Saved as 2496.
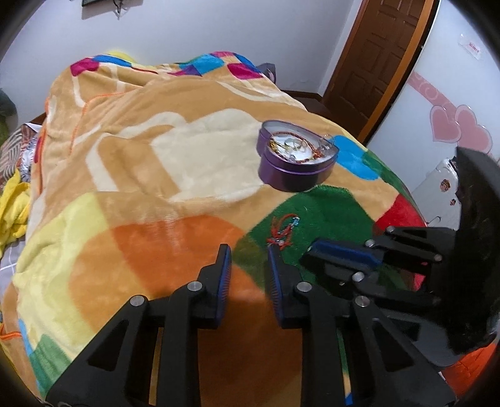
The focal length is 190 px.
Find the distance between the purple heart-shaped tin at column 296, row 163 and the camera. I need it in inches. 6.8 inches.
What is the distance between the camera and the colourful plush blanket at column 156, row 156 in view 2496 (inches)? 7.3 inches.
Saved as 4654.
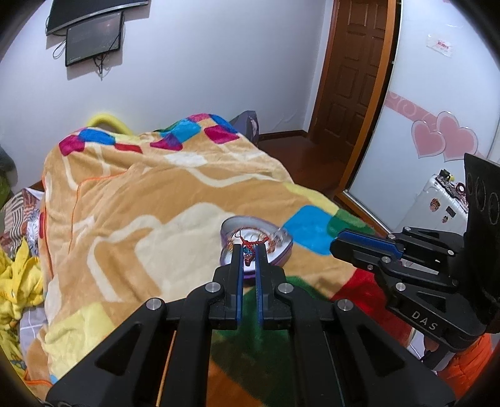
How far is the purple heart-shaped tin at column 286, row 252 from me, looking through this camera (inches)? 9.4 inches.
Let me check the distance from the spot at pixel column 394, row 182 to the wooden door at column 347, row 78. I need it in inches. 47.5 inches.
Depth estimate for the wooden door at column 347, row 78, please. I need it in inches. 56.2 inches.
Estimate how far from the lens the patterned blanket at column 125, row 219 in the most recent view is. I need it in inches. 10.5 inches.
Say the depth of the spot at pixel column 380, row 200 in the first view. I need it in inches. 7.9 inches.
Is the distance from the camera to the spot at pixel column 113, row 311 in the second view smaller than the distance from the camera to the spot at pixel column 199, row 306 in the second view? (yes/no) No.
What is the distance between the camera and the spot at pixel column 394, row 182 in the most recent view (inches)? 36.4 inches.
